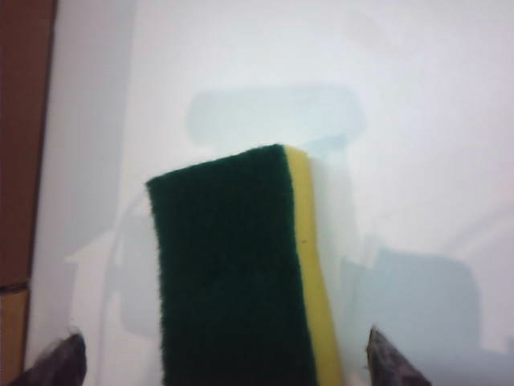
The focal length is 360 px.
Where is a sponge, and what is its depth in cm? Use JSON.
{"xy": [245, 321], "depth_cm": 14.3}
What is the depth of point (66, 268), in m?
0.240
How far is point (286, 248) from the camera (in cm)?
13.8
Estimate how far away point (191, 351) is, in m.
0.154
